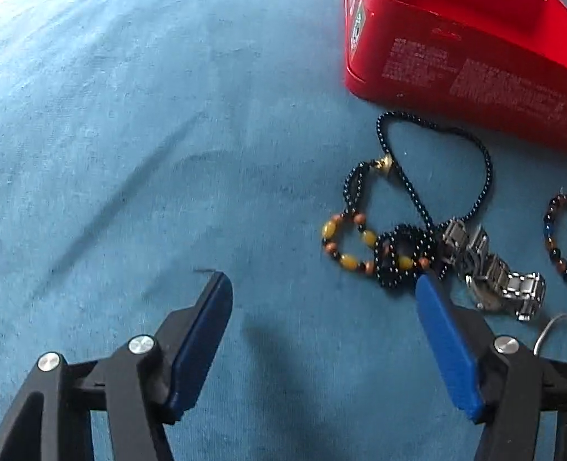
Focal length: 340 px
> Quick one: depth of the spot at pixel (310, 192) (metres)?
0.160 metres
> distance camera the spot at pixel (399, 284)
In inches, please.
5.7 inches
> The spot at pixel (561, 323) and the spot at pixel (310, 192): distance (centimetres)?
16.0 centimetres
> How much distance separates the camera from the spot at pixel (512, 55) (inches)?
5.5 inches
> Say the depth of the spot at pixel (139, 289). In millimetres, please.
134 millimetres
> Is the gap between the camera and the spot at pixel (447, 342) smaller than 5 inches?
Yes
